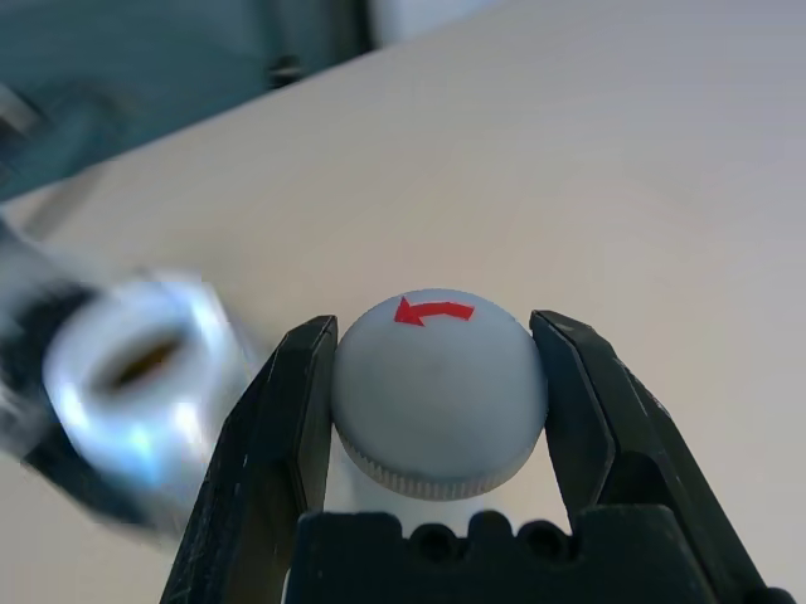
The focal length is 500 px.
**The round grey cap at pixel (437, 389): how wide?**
about 0.048 m

